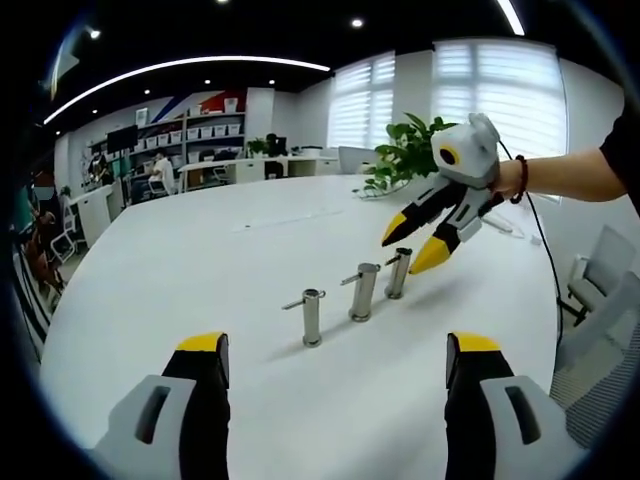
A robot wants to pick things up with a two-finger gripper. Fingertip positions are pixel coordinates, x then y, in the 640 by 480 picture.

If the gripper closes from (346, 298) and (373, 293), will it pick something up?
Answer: No

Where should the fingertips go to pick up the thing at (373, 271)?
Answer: [[320, 301], [391, 286]]

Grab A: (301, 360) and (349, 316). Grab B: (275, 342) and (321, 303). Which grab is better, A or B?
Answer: B

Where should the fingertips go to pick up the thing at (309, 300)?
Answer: [[290, 313], [323, 332]]

